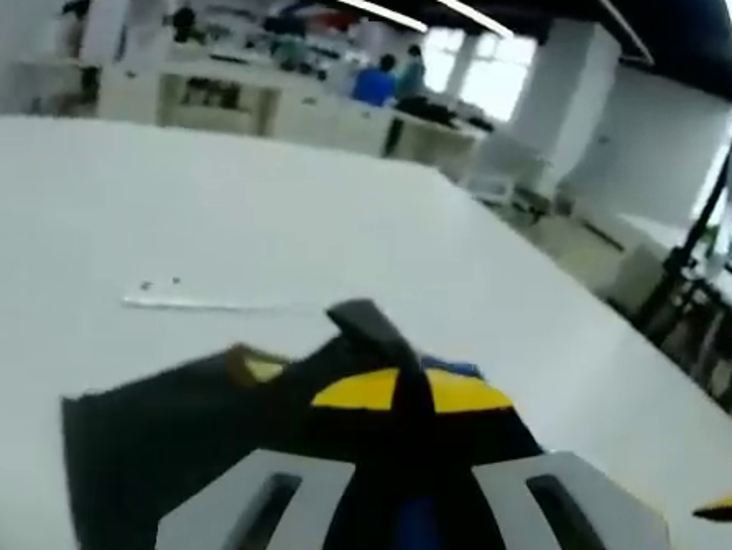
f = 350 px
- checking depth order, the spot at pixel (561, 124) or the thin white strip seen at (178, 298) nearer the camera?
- the thin white strip seen at (178, 298)
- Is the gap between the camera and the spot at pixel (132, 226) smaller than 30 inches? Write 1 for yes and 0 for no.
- 1
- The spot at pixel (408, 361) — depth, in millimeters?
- That's 125 millimeters.
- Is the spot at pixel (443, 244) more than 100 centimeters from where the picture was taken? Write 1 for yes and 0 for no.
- 0
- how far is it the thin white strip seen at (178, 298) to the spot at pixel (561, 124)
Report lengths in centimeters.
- About 423.5 centimeters apart.
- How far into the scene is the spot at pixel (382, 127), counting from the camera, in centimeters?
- It's roughly 222.2 centimeters from the lens.
